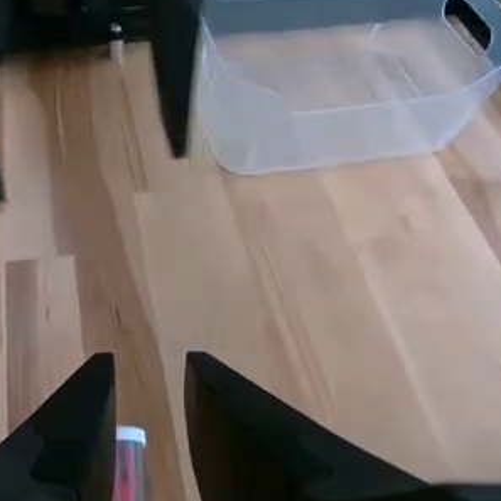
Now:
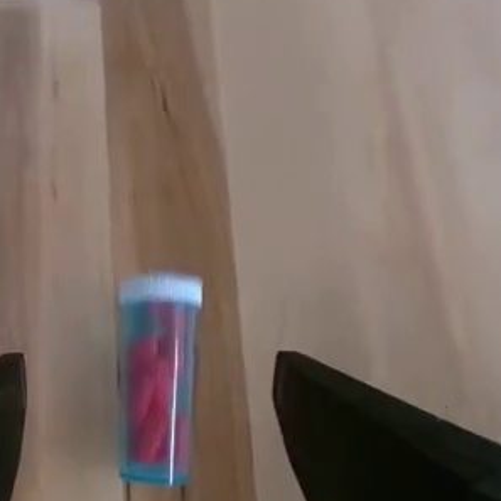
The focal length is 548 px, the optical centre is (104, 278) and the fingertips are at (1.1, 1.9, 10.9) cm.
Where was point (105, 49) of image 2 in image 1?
[78, 285]
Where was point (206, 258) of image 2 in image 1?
[149, 414]
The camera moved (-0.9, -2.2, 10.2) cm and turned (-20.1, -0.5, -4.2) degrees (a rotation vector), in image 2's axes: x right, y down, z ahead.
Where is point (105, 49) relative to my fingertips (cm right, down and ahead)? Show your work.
Match in image 1: (78, 285)
Lens distortion: small
With the camera's turn undone = (78, 285) rotated by (20.1, 0.5, 4.2) degrees = (88, 84)
Parallax in y = 84 − 49 = 35 px
Pixels from centre = 84 − 278 = -194 px
Depth = (focal length × move down − pixels from centre × move ahead) ÷ parallax = (548 × (-2.2) − (-194) × 10.2) ÷ 35 = (-1205.6 − (-1978.8)) ÷ 35 = 773.2 ÷ 35 = 22.1 cm
Right of the camera = (x − centre x) × depth ÷ focal length = (105 − 104) × 22.1 ÷ 548 = 0.0 cm
Down from the camera = (y − centre y) × depth ÷ focal length = (49 − 278) × 22.1 ÷ 548 = -9.2 cm
From the fingertips = (right, down, depth) − fingertips = (0.0, -9.2, 22.1) − (1.1, 1.9, 10.9) = (-1.1, -11.1, 11.2) cm
Between the fingers? no
